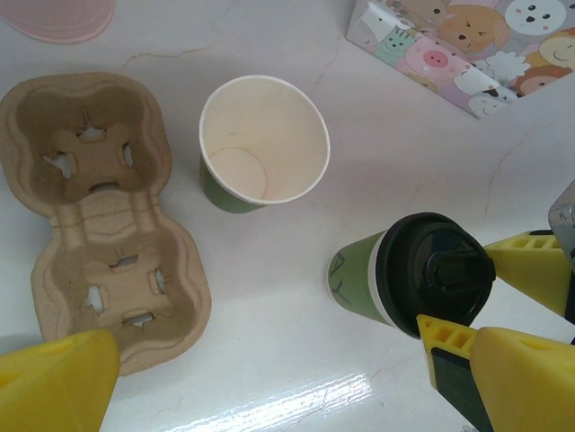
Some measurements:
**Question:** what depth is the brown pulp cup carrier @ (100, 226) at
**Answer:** Approximately 24.0 cm.

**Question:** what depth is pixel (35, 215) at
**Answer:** Approximately 27.0 cm.

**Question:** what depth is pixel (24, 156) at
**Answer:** Approximately 23.4 cm.

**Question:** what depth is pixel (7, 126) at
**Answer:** Approximately 23.2 cm.

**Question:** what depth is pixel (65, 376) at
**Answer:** Approximately 7.4 cm.

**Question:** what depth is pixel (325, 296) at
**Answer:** Approximately 34.1 cm.

